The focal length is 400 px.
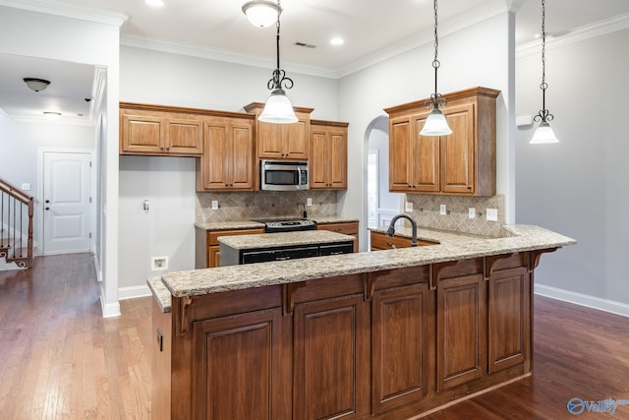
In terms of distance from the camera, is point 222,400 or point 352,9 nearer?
point 222,400

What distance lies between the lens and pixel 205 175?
5039 mm

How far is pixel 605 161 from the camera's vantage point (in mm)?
4457

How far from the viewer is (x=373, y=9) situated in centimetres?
411

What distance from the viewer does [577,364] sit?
10.4 ft

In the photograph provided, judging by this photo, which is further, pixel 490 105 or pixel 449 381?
pixel 490 105

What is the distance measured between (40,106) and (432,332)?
748 cm

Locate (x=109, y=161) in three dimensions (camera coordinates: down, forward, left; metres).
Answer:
(-0.50, 4.22, 2.14)

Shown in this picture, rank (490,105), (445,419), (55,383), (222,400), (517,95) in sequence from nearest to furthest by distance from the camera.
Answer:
(222,400), (445,419), (55,383), (490,105), (517,95)

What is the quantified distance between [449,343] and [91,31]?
437cm

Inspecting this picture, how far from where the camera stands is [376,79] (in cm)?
555

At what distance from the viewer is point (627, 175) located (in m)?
4.27

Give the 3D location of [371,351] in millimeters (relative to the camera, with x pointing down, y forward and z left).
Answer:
(781, 2230, -312)

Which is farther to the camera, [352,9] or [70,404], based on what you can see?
[352,9]

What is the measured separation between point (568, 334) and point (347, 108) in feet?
13.4

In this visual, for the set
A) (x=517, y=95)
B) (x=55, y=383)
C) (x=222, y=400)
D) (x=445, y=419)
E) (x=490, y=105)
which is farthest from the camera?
(x=517, y=95)

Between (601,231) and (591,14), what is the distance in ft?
7.56

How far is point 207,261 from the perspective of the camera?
477 cm

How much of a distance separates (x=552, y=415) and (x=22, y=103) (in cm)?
817

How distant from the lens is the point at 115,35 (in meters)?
4.20

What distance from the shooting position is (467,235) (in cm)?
409

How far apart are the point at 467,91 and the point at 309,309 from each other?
280cm

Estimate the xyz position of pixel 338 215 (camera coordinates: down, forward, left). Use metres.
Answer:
(0.09, 6.37, -0.38)
